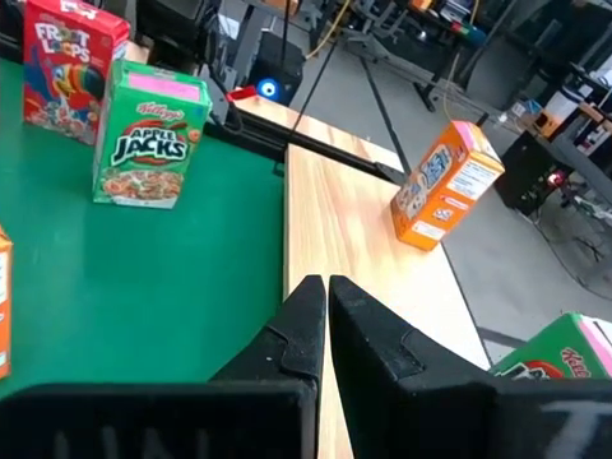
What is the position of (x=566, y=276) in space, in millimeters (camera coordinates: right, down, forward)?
(1677, 299, 2718)

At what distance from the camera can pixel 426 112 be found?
4.09m

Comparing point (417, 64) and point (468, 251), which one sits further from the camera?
point (417, 64)

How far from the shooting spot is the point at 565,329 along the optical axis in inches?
9.84

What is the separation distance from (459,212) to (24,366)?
1.273ft

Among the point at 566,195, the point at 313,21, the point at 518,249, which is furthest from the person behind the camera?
the point at 313,21

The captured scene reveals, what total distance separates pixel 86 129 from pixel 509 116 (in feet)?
16.09

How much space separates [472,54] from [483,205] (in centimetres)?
217.3

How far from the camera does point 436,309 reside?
1.310 ft

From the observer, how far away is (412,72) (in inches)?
176.99

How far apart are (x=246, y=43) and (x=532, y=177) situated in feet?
7.62

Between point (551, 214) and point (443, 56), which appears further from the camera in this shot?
point (443, 56)

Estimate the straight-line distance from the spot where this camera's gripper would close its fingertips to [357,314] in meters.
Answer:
0.03

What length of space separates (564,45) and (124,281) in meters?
4.91

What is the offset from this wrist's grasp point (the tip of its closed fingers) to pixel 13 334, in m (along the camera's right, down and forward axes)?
(-0.192, 0.049, 0.147)

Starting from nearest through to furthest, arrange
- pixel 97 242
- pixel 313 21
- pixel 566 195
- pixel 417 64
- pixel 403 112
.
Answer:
pixel 97 242
pixel 566 195
pixel 403 112
pixel 313 21
pixel 417 64

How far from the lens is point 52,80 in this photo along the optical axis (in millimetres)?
372

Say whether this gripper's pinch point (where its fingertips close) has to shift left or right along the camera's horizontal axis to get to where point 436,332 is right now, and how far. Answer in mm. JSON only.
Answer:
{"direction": "right", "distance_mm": 109}

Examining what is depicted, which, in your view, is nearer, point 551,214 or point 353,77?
point 551,214

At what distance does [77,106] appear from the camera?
388mm

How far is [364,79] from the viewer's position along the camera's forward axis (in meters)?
4.04

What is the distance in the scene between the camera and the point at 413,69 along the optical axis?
14.629 feet

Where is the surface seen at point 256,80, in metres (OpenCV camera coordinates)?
(-0.225, -0.677, 1.889)

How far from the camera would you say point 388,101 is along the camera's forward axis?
384.8cm

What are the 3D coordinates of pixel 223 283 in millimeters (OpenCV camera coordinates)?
(-73, 47, 365)

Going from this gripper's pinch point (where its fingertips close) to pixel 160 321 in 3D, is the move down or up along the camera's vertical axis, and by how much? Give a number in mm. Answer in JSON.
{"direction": "down", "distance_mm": 51}

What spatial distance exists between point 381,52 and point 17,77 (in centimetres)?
448.3
